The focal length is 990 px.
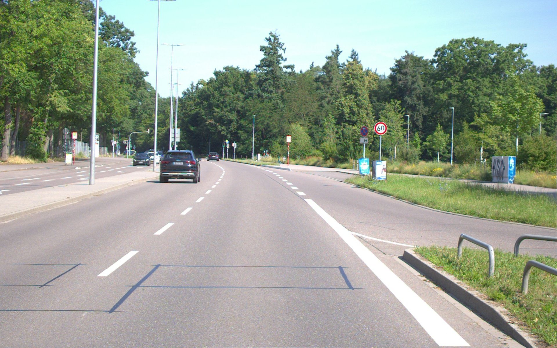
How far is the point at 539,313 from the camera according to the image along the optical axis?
912cm

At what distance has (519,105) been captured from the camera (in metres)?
55.0

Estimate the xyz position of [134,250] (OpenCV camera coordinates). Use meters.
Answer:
(-2.17, 1.21, 15.17)

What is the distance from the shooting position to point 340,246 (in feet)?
53.5

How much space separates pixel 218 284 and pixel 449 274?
8.99 ft

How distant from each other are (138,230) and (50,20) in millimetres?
60036

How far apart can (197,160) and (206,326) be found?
37.5 m

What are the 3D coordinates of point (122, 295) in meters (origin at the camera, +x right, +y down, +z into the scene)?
(-1.65, 1.33, 10.63)

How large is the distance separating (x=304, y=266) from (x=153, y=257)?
2.32 meters

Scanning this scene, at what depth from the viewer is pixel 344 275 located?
41.4 ft

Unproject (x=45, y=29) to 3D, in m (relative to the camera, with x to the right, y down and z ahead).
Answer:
(-17.48, -10.60, 75.36)

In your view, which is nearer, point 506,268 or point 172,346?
point 172,346

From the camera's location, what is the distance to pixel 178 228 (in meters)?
19.5

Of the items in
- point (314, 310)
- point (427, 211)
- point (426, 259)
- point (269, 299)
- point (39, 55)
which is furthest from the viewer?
point (39, 55)

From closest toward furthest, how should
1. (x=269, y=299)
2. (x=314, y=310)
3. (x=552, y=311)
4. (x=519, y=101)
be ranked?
(x=552, y=311)
(x=314, y=310)
(x=269, y=299)
(x=519, y=101)

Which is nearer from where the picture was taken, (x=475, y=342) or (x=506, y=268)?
(x=475, y=342)

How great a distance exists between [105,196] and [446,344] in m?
24.0

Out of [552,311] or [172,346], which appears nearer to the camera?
[172,346]

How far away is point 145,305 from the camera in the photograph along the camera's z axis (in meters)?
9.95

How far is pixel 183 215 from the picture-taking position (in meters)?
23.2

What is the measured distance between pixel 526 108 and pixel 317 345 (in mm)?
50073

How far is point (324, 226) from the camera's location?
66.6ft

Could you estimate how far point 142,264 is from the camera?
13593 mm
